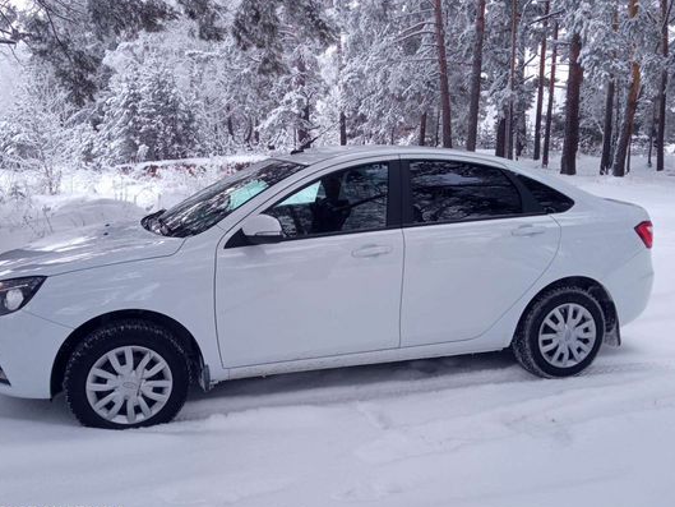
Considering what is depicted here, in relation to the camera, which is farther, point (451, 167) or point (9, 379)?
point (451, 167)

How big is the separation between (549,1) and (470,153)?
85.9 ft

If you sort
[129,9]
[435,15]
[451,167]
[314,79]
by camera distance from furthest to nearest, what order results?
1. [314,79]
2. [435,15]
3. [129,9]
4. [451,167]

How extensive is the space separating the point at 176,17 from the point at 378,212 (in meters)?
8.01

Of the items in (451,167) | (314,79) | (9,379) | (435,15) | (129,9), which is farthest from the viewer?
(314,79)

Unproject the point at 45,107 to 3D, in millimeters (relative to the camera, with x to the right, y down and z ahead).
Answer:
(-8581, -4271, 17746)

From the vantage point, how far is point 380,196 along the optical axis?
407 cm

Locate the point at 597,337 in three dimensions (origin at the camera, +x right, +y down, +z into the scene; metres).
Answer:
(1.93, 0.62, 4.45)

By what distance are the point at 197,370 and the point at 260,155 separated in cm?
1820

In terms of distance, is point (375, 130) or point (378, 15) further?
point (375, 130)

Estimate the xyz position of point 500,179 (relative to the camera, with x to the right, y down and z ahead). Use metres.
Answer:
(1.19, -0.54, 4.39)

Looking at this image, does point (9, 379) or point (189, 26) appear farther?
point (189, 26)

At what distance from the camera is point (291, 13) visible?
9185 millimetres

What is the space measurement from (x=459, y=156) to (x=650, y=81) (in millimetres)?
23968

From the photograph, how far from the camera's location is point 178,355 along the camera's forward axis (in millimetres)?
3647

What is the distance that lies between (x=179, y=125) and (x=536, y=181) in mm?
23780

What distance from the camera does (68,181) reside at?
15.0m

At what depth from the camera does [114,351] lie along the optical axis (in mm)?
3552

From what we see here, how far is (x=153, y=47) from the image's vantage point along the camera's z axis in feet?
88.6

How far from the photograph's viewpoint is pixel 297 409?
3885mm

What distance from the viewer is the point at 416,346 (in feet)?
13.6

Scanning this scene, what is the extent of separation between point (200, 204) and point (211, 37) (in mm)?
6971

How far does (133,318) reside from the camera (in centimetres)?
362
